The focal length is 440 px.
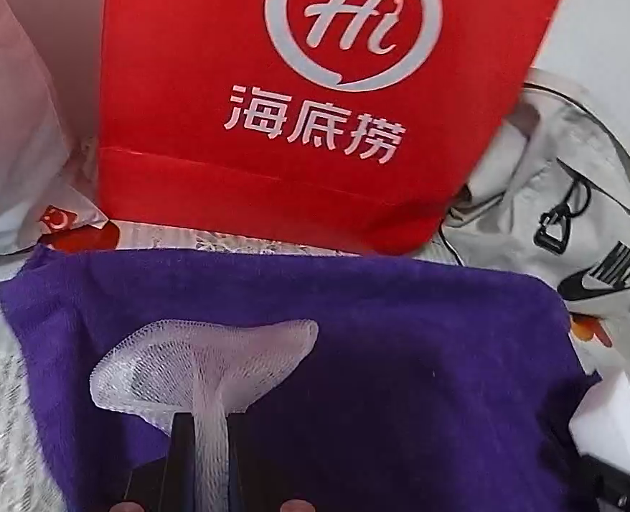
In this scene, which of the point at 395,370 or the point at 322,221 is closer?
the point at 395,370

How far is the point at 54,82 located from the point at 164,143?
0.074 m

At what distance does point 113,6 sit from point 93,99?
0.234 feet

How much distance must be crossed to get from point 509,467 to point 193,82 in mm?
275

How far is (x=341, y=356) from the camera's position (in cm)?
23.6

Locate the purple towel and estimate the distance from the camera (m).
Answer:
[394, 391], 0.235 m

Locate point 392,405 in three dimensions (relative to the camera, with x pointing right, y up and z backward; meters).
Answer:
(0.045, -0.079, -0.229)

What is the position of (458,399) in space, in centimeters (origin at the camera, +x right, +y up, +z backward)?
(9.1, -8.3, -24.9)

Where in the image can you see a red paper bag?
(322, 31)

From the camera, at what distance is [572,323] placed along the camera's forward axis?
1.279 ft

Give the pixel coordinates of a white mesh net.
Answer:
[207, 369]

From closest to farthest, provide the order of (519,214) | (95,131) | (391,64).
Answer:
(391,64)
(95,131)
(519,214)

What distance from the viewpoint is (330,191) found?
0.259 m

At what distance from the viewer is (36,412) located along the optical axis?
5.09 inches

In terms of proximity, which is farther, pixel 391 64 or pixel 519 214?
pixel 519 214

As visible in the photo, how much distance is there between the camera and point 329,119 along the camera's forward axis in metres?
0.225

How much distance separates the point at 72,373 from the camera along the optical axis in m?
0.145

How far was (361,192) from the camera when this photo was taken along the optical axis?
264 mm

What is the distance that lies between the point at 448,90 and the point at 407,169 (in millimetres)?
56

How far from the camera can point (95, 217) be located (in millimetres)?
242
